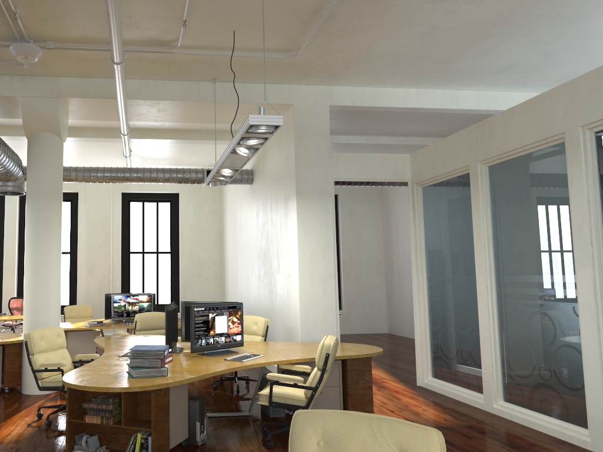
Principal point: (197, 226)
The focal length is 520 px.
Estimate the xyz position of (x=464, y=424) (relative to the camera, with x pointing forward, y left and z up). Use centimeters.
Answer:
(557, -285, -212)

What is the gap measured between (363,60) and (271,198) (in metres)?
2.84

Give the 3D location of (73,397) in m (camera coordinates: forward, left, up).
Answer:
(4.57, 1.08, -1.50)

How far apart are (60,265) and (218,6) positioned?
166 inches

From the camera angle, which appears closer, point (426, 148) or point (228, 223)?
point (426, 148)

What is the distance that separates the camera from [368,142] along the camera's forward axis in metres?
10.7

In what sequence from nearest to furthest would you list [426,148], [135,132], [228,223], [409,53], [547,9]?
[547,9]
[409,53]
[426,148]
[135,132]
[228,223]

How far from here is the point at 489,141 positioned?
20.0ft

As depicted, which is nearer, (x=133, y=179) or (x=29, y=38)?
(x=29, y=38)

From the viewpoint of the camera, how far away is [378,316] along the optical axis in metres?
14.7

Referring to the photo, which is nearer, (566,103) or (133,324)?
(566,103)

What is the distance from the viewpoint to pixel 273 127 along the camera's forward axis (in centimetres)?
456

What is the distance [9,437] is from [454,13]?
21.3 ft

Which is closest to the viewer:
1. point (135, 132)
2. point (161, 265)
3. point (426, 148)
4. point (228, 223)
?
point (426, 148)

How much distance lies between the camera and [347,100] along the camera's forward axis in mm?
7844

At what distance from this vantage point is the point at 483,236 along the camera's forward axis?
6197mm

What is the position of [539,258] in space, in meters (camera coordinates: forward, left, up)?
(5.42, -3.55, -0.33)

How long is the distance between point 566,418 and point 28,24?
6.91m

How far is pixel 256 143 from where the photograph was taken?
5.10 meters

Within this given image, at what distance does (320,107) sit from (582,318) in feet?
14.2

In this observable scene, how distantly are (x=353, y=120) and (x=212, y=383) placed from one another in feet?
17.5

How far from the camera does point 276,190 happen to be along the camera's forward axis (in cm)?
869

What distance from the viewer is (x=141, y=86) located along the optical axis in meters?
7.51
